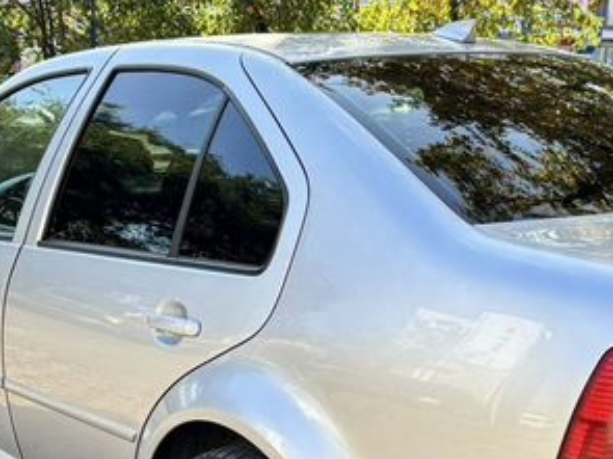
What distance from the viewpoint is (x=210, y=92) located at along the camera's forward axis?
9.67ft

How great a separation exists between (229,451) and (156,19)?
12.5m

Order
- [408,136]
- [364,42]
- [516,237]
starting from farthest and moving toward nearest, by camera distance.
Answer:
[364,42] → [408,136] → [516,237]

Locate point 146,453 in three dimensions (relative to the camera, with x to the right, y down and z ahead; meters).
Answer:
(-0.39, 0.55, 2.78)

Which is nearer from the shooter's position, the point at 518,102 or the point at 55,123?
the point at 518,102

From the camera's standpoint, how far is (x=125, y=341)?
284 cm

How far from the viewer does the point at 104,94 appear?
3.33m

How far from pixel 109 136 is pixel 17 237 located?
1.44ft

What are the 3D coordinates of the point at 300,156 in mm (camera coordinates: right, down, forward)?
(-12, -162, 2566)

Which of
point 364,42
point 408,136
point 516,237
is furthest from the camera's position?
point 364,42

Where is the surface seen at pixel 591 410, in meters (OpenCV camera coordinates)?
(0.48, 0.31, 1.87)

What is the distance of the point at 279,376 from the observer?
2.37 m

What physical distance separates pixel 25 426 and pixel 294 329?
4.31 feet

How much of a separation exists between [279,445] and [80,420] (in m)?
0.91

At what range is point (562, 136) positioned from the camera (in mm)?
2780

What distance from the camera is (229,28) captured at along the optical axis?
14.7m

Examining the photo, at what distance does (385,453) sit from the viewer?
7.01 feet

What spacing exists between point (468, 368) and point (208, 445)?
88 centimetres

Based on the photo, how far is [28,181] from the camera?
3.52 meters

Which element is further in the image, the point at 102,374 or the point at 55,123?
the point at 55,123

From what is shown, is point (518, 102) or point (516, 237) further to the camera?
point (518, 102)

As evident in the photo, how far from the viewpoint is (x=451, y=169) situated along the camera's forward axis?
2469 mm

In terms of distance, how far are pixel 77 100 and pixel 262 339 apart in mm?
1306
